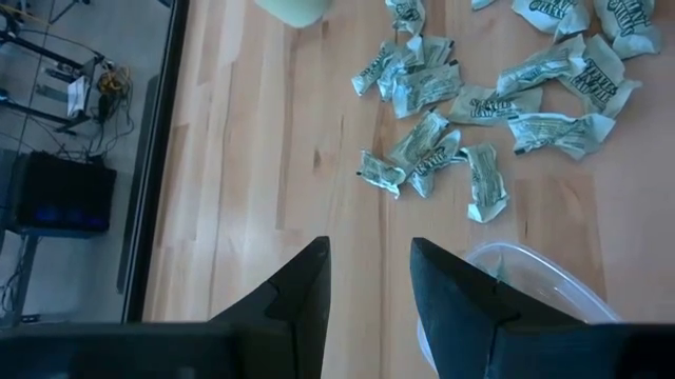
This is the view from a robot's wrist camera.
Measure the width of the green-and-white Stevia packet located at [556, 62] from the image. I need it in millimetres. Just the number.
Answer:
19
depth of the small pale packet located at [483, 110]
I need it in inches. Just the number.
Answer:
9.6
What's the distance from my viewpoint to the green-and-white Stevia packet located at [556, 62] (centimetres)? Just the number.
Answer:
21.7
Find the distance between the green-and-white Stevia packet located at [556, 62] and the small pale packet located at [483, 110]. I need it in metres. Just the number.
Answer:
0.051
